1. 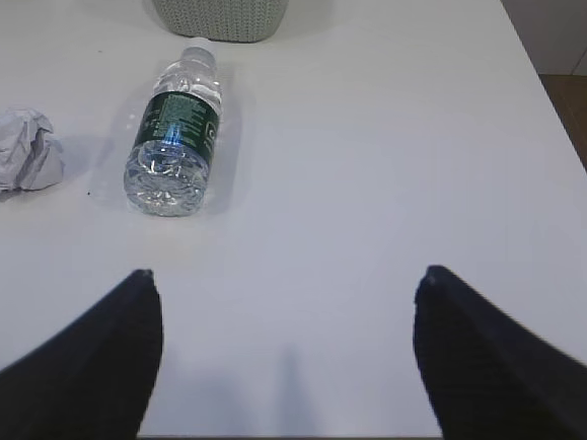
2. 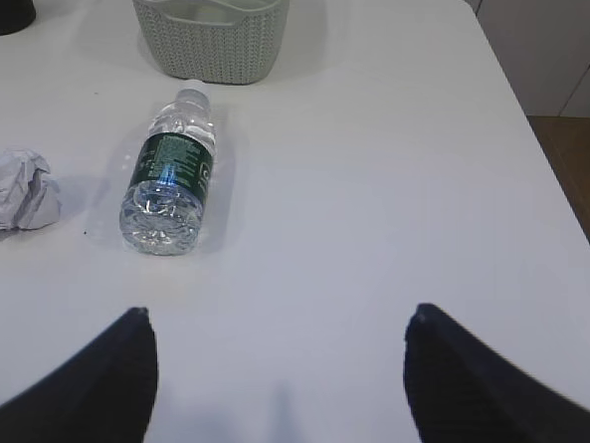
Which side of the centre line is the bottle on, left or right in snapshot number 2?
left

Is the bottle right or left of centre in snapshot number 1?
left

